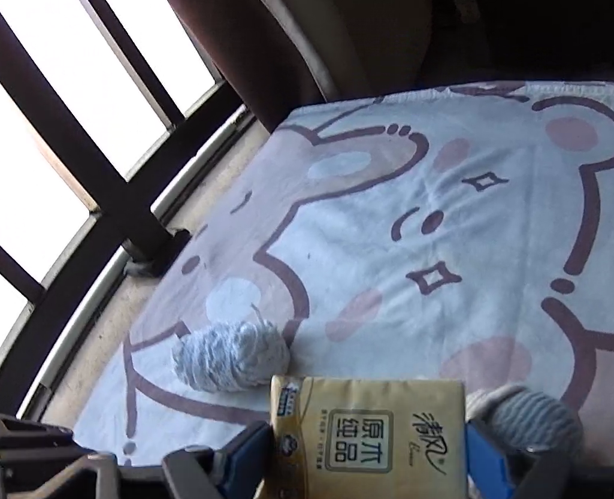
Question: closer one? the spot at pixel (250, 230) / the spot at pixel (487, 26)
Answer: The spot at pixel (250, 230)

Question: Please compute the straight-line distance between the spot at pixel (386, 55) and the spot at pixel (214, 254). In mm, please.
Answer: Around 474 millimetres

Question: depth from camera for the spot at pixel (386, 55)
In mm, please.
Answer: Around 689 millimetres

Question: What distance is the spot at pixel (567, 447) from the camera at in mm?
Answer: Around 136 millimetres

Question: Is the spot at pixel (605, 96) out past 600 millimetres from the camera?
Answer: No

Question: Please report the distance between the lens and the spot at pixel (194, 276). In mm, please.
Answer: Around 414 millimetres

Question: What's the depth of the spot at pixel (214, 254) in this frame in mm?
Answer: Around 423 millimetres

